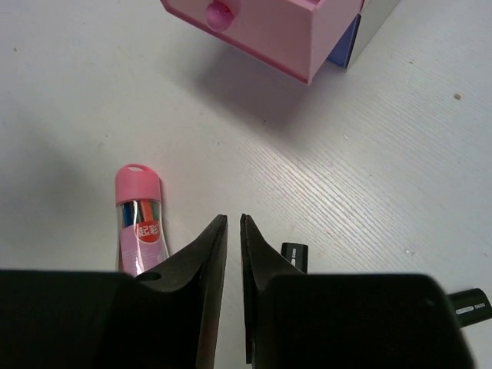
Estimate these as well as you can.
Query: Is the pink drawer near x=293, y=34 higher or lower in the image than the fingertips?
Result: higher
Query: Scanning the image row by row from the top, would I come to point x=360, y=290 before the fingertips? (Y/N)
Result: N
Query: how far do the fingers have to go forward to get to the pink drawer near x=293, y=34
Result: 107 millimeters
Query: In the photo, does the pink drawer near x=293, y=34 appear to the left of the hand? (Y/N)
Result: N
